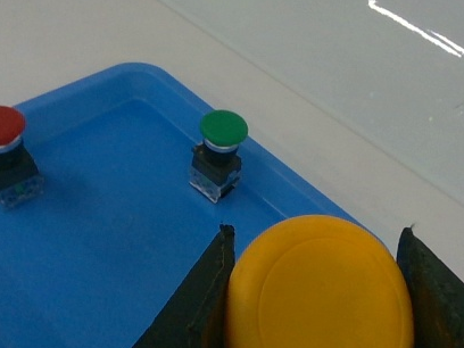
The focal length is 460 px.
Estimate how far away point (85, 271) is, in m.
0.327
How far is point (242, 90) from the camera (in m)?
0.520
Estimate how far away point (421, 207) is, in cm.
45.2
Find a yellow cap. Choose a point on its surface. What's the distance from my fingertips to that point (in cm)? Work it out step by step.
Where the fingertips would meet: pixel (311, 250), depth: about 10.1 cm
Yellow cap: pixel (320, 314), depth: about 8.2 cm
Ahead = object depth - fingertip depth = 8.2 - 10.1 = -1.9 cm
Right of the fingertips: about 0.0 cm
Down from the fingertips: about 0.7 cm
Total distance = sqrt(ahead^2 + right^2 + down^2) = sqrt((-1.9)^2 + 0.0^2 + 0.7^2) = 2.0 cm
